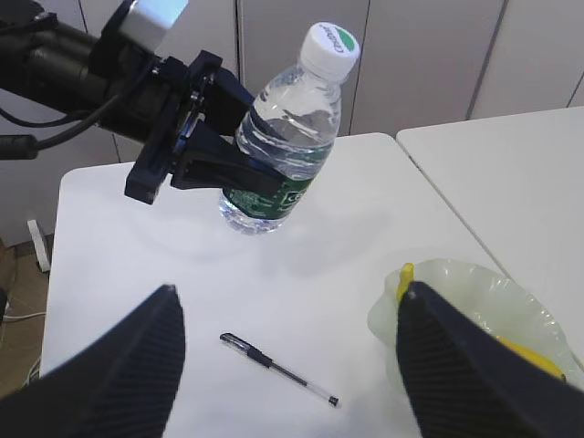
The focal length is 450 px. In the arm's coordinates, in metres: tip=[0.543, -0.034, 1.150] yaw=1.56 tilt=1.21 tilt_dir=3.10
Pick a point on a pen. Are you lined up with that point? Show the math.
Pen: at (235, 342)
Where the gripper would land, going straight down: below the picture
Offset right in the picture ≈ -0.027 m
Offset up in the picture ≈ 0.190 m
Picture right, in the arm's axes = (cos(yaw), sin(yaw)) = (cos(1.56), sin(1.56)) = (0.011, 1.000)
Picture up, in the arm's axes = (-sin(yaw), cos(yaw)) = (-1.000, 0.011)
Move = offset right × picture right + offset up × picture up = -0.027 × (0.011, 1.000) + 0.190 × (-1.000, 0.011) = (-0.190, -0.025) m
Goal = tip + move = (0.543, -0.034) + (-0.190, -0.025) = (0.353, -0.059) m
Length of the move = √((-0.190)² + (-0.025)²) = 0.192 m
Lined up (within 0.02 m)? 0.192 ≥ 0.02, so no
